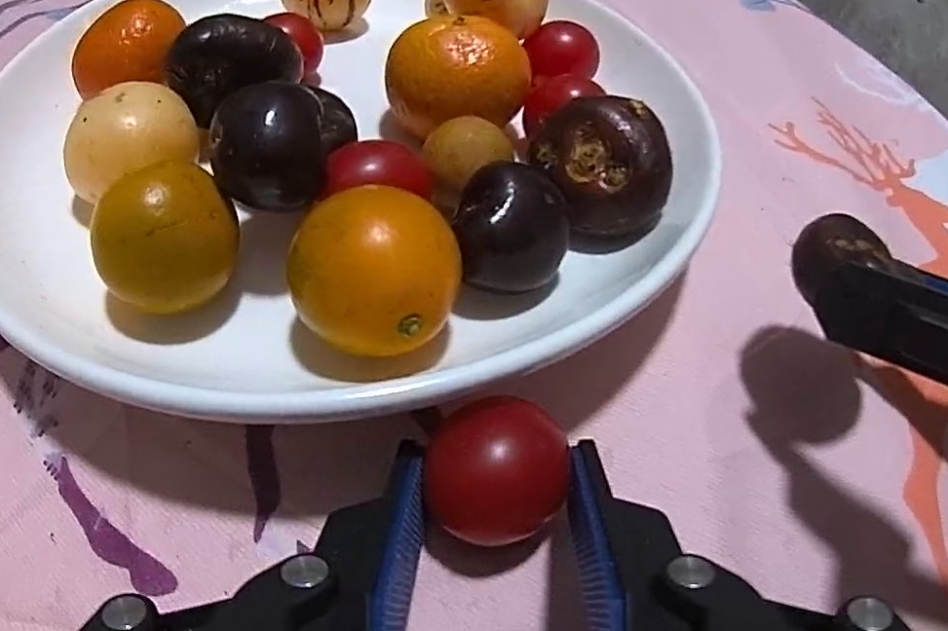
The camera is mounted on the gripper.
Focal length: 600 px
far object the orange at (370, 257) vs the dark plum at (511, 217) = The dark plum
viewer distance to the white plate at (241, 358) = 0.133 m
width across the orange at (370, 257) = 0.037 m
